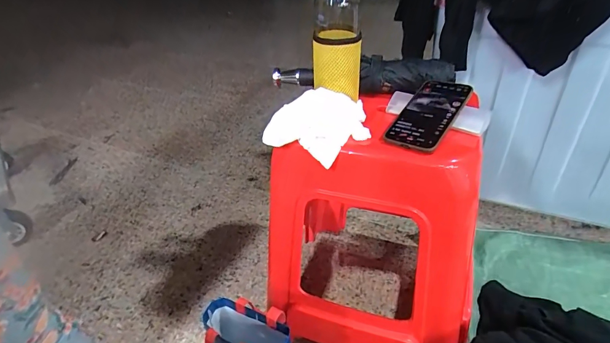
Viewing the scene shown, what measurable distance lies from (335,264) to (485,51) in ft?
2.064

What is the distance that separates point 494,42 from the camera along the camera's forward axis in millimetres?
788

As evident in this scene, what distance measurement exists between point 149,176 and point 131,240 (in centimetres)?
31.3

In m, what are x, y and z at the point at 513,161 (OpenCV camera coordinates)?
(0.586, -0.029, 1.017)

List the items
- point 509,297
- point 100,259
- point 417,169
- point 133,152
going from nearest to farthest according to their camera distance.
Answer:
1. point 417,169
2. point 509,297
3. point 100,259
4. point 133,152

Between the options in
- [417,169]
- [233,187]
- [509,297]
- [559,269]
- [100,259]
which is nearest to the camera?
[417,169]

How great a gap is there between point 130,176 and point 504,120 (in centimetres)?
122.1

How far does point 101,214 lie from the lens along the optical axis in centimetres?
116.5

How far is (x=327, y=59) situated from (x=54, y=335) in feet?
1.548

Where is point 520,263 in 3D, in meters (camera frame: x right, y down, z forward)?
(0.540, 0.231, 0.910)

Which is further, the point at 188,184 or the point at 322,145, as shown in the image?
the point at 188,184

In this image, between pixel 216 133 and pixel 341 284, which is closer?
pixel 341 284

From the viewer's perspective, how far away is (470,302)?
0.662m

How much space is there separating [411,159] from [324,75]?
211 mm

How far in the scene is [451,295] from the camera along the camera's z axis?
22.33 inches

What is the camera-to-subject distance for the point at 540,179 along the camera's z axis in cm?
100.8

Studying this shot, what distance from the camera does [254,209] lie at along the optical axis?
115.8 cm

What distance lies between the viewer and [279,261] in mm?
673

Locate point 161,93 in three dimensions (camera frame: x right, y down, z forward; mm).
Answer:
(-721, -390, 1826)

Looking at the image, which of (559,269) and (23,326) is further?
(559,269)

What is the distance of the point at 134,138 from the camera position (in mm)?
1525

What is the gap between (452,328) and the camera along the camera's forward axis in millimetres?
603

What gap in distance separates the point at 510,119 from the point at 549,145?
123 mm
